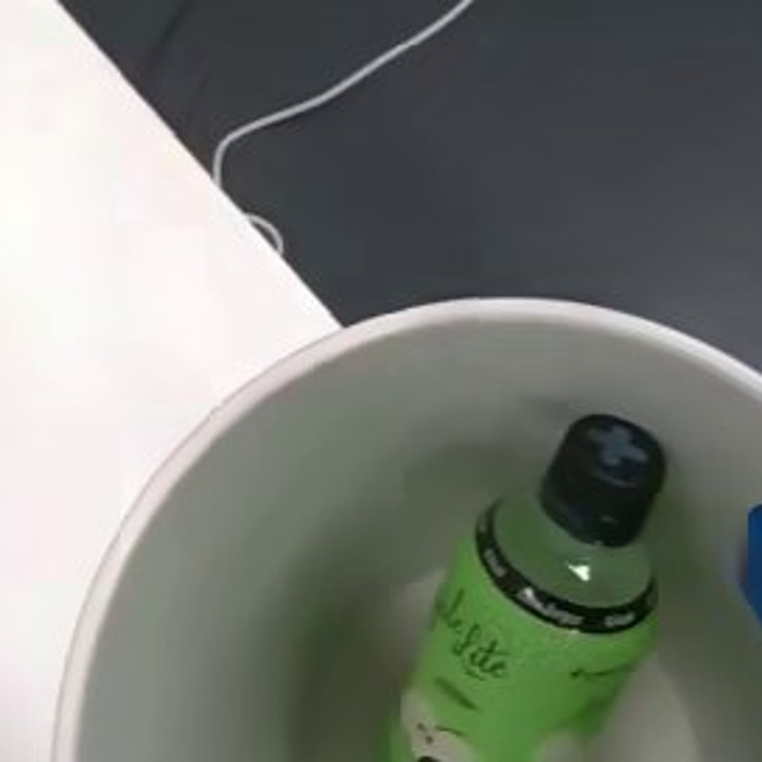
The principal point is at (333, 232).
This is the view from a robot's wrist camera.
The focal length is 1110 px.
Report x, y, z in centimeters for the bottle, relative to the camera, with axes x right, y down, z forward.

(5.8, 11.0, 30.8)

